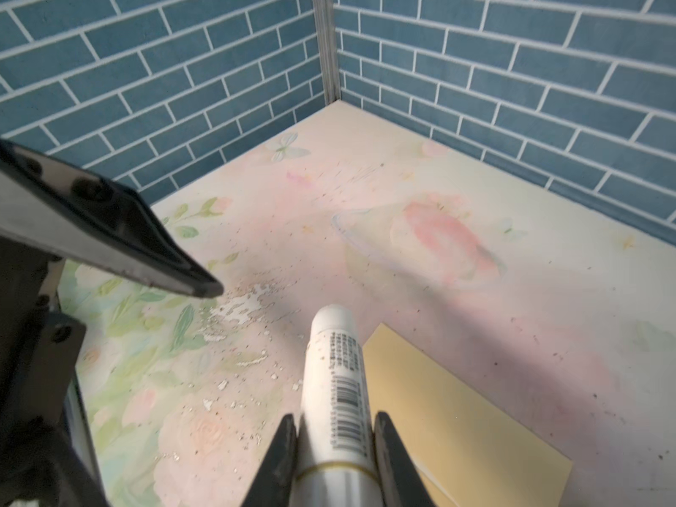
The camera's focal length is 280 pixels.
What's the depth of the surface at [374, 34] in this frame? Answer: 626 millimeters
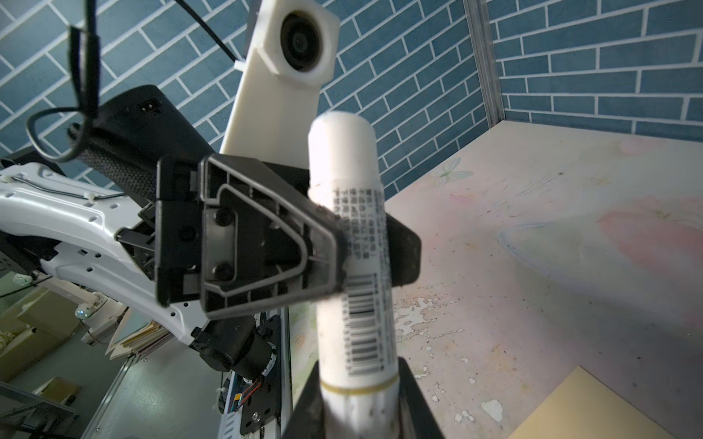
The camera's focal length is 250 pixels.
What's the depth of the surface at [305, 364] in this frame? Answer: 424 millimeters
